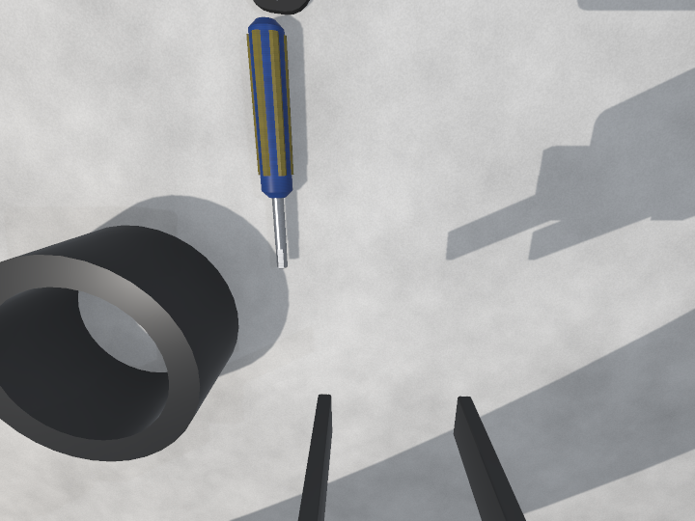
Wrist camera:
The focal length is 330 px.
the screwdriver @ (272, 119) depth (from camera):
14 centimetres
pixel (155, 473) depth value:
22 centimetres
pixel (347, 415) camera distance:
20 centimetres
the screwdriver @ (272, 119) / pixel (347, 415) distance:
17 centimetres
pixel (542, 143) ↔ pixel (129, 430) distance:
23 centimetres
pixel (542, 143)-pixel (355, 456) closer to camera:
pixel (542, 143)
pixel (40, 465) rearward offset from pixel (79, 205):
6 centimetres
